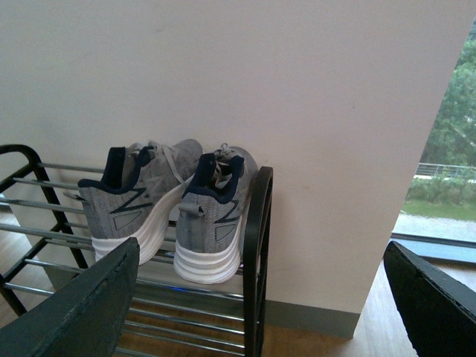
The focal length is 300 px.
Compute the lateral displacement of the grey sneaker at (144, 180) from the center of the fingertips. (in inches)

Left: 5.3in.

Along the viewing direction, how far away is the grey sneaker at (144, 180)? (in inches)

Roughly 15.6in.

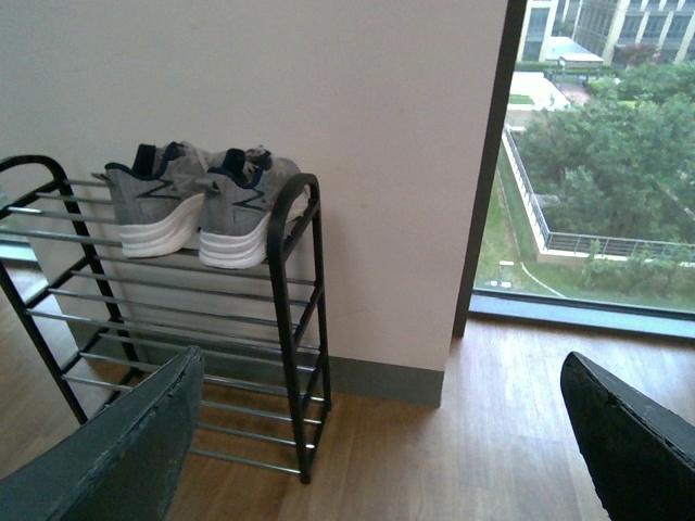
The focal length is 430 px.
Compute the lateral displacement of the grey sneaker at (242, 187) from the center of the fingertips. (in inches)

Left: 5.3in.

Along the viewing direction, how far away is the grey sneaker at (242, 187)? (in inches)

Roughly 20.1in.

